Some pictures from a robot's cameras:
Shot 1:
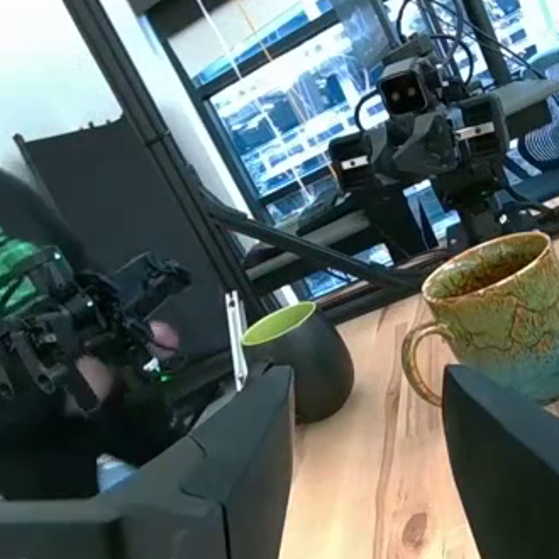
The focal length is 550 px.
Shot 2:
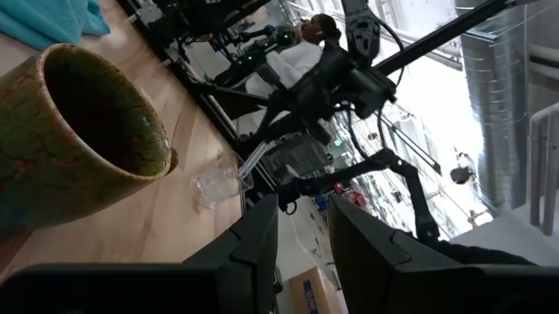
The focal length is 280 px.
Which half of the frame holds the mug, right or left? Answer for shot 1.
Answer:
right
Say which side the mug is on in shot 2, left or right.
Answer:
left
